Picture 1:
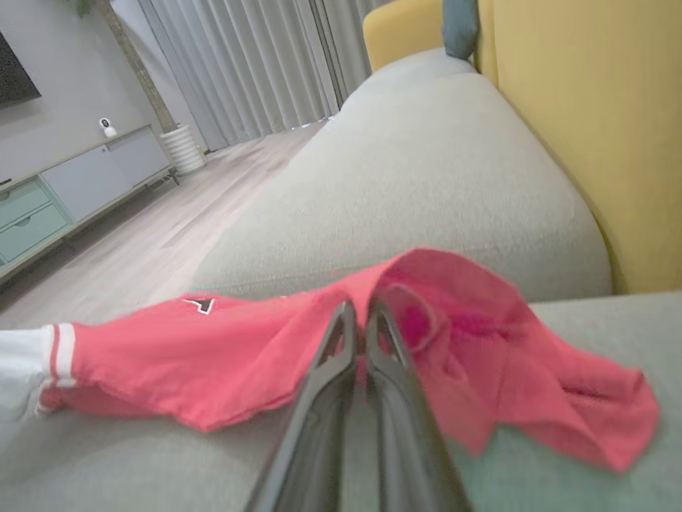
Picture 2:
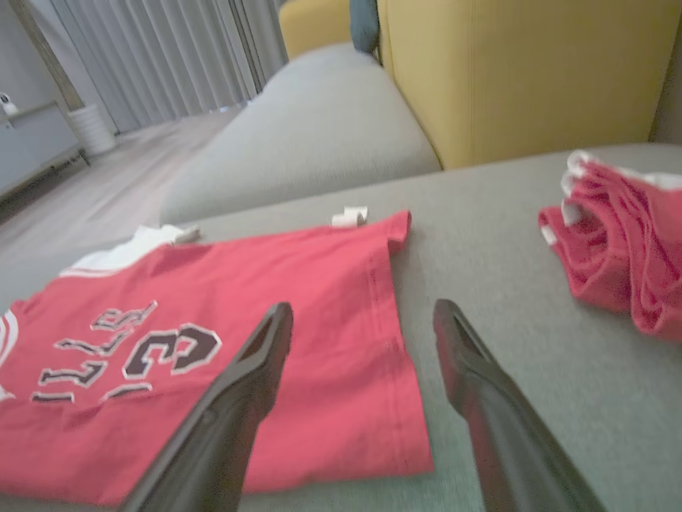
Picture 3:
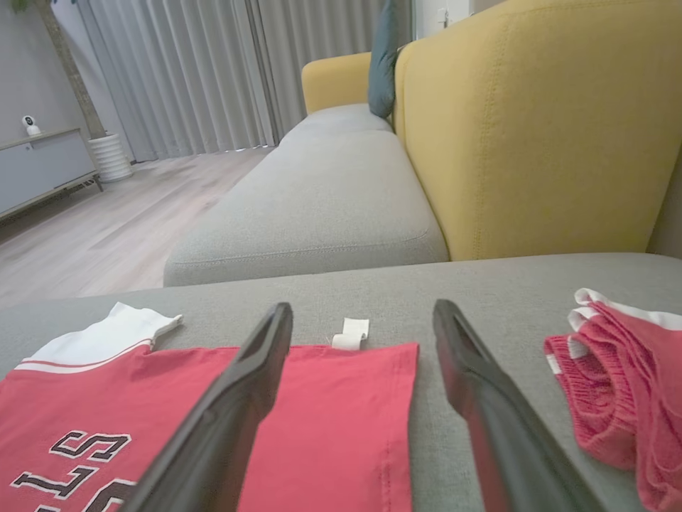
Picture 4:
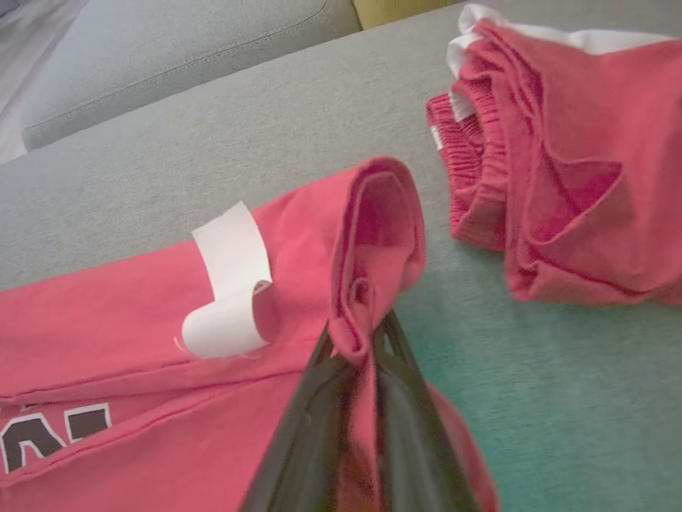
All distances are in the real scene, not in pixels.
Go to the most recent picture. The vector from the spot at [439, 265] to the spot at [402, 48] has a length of 0.7 feet.
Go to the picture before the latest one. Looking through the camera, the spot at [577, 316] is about 0.8 feet away.
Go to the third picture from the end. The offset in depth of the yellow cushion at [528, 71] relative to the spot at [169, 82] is -10.2 feet.
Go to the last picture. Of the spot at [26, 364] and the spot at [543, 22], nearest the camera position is the spot at [26, 364].
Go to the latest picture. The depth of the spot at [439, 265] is 0.6 feet.
